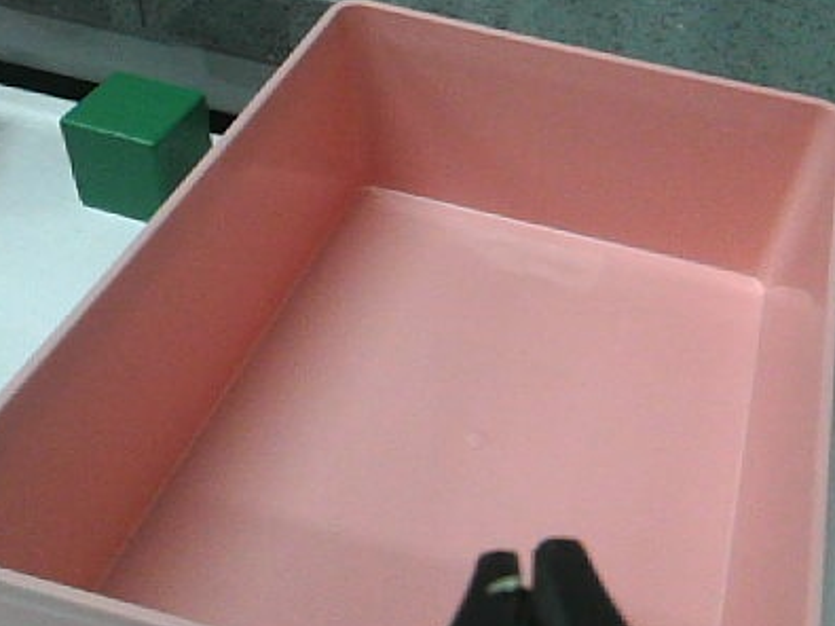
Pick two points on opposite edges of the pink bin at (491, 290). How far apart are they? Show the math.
True size ≈ 25.0 cm
Edges: (20, 375), (826, 423)
Size in pixels = √((826 - 20)² + (423 - 375)²) = 807 px
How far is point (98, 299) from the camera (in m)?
0.34
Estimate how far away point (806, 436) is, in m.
0.35
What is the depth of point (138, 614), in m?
0.26
